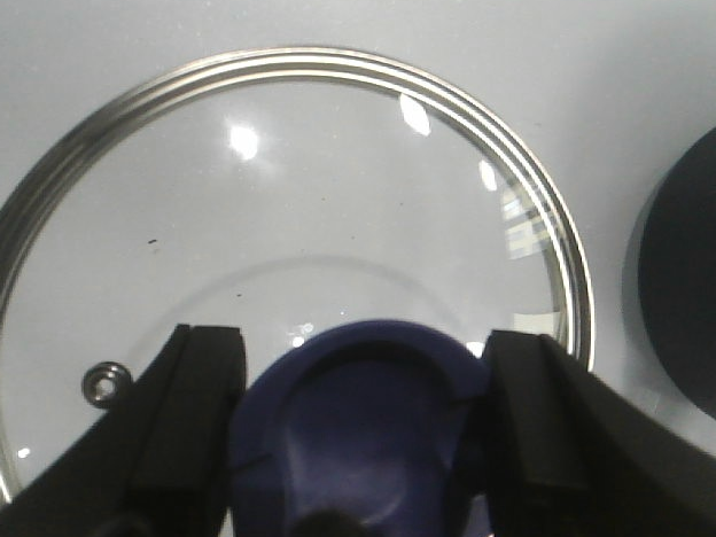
Question: Work out how far the spot at pixel (334, 526) is from the camera's viewpoint. In centimeters, please. Number only.
Answer: 9.0

Question: Could you estimate how far the spot at pixel (363, 460) is from the camera? In centimeters, please. Number only.
Answer: 10.3

Question: Which has the lower depth value, the spot at pixel (63, 518) or the spot at pixel (191, 115)?
Answer: spot at pixel (63, 518)

Question: camera to the spot at pixel (646, 185) distance pls
In centimeters, please. Number only.
Answer: 27.2

Question: How much distance separates the camera from the spot at pixel (154, 236)? In centimeters, please. Number only.
Answer: 23.5

